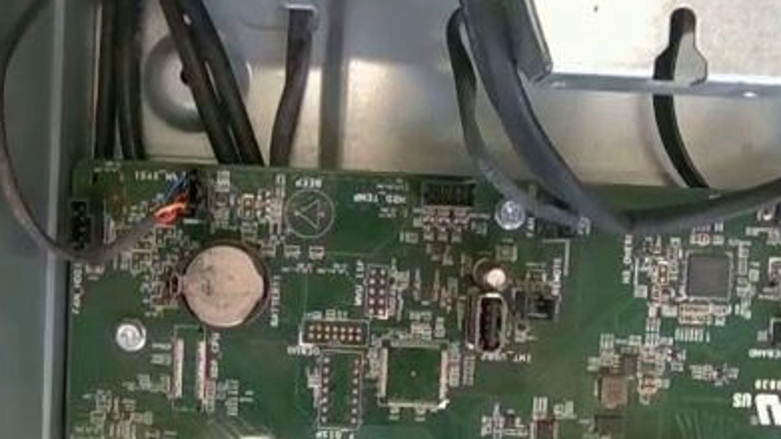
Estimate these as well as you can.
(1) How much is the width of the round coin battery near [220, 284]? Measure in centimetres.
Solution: 2.2
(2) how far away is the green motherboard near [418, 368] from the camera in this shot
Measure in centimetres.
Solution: 20.3
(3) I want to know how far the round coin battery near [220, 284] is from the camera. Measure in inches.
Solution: 7.7
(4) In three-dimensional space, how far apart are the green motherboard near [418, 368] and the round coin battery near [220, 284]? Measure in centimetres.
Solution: 5.4
